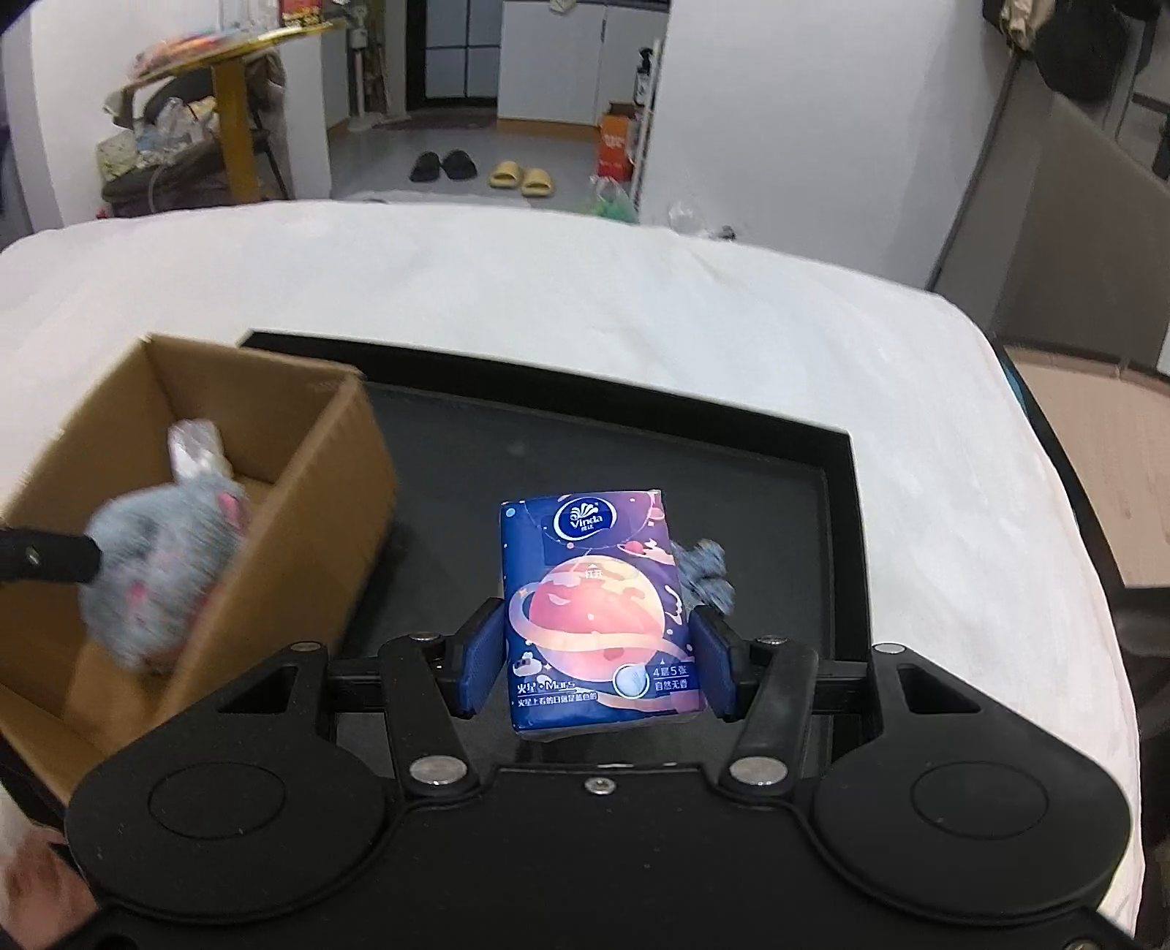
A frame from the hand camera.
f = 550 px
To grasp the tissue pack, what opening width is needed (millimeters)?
About 42 millimetres
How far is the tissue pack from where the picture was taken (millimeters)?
About 122 millimetres
